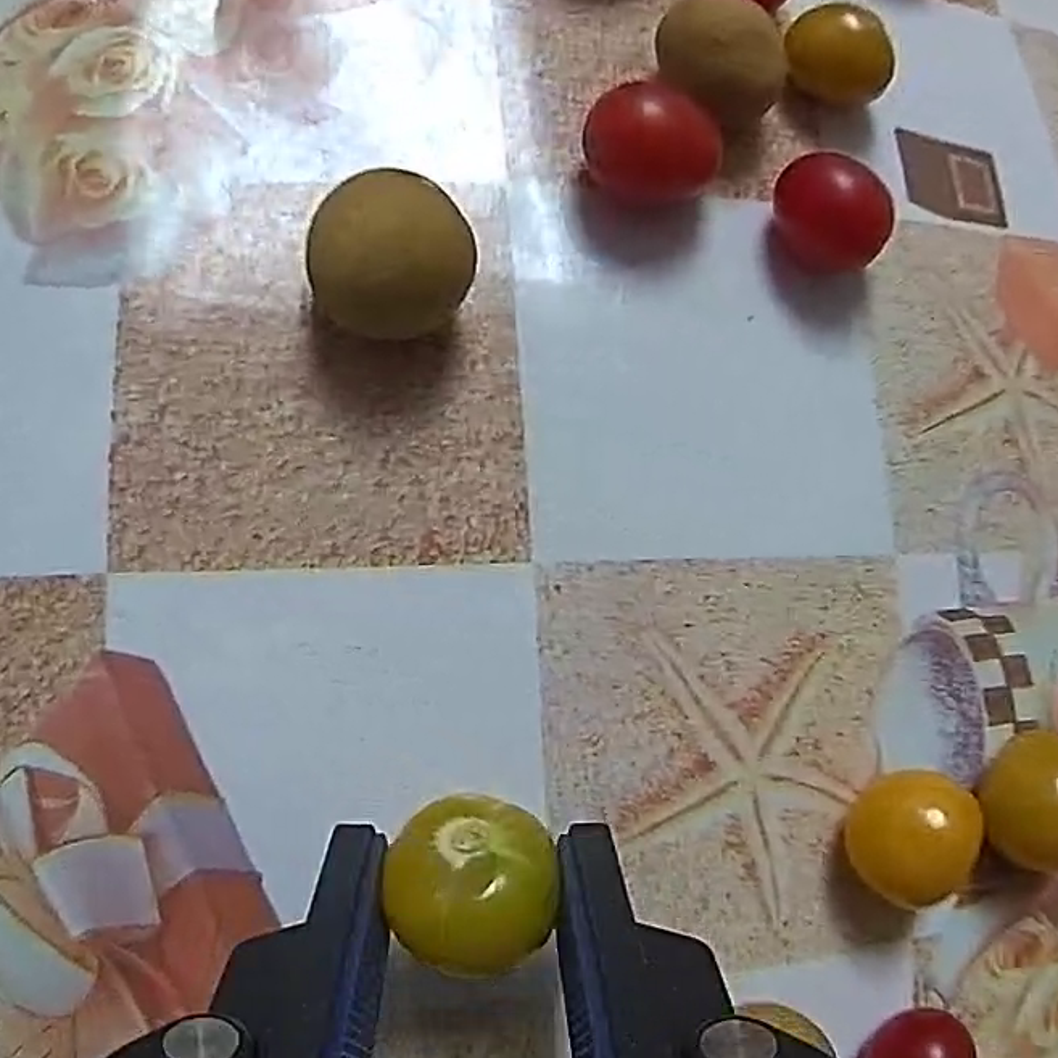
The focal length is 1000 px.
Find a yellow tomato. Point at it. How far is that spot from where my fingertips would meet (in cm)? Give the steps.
Where the fingertips would meet: pixel (471, 859), depth: about 13.1 cm
Yellow tomato: pixel (467, 883), depth: about 11.0 cm
Ahead = object depth - fingertip depth = 11.0 - 13.1 = -2.1 cm
Right of the fingertips: about 0.0 cm
Down from the fingertips: about -0.3 cm
Distance = sqrt(ahead^2 + right^2 + down^2) = sqrt((-2.1)^2 + 0.0^2 + (-0.3)^2) = 2.1 cm
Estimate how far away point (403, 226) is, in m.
0.132
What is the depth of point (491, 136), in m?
0.160
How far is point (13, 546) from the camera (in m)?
0.139
